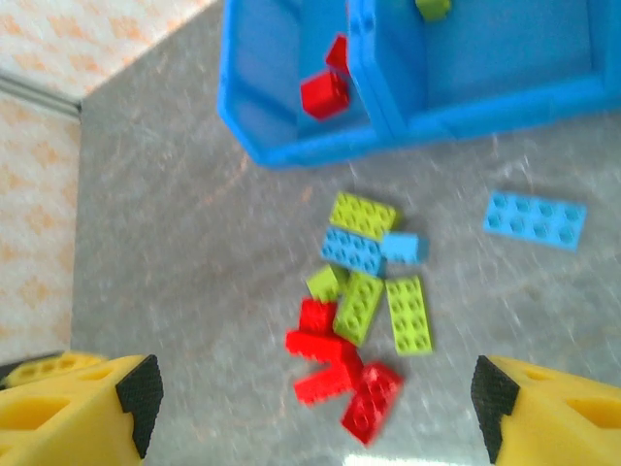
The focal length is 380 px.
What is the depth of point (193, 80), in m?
0.572
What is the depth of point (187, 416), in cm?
48.6
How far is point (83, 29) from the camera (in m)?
0.640
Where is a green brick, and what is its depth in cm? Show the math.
Location: (354, 317)
Endpoints: (346, 338), (370, 275)
Apparent span = √((370 - 346)² + (338 - 275)²) = 67 px
Real span ≈ 6.4 cm
Distance = focal length × real span / apparent span = 380 × 6.4 / 67 = 36.3 cm
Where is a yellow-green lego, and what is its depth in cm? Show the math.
Location: (361, 216)
Endpoints: (359, 234), (370, 201)
Apparent span = √((370 - 359)² + (234 - 201)²) = 35 px
Real span ≈ 3.3 cm
Distance = focal length × real span / apparent span = 380 × 3.3 / 35 = 35.8 cm
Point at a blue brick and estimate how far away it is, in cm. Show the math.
Location: (548, 222)
Endpoints: (530, 241), (539, 198)
Apparent span = √((539 - 530)² + (241 - 198)²) = 44 px
Real span ≈ 3.2 cm
Distance = focal length × real span / apparent span = 380 × 3.2 / 44 = 27.6 cm
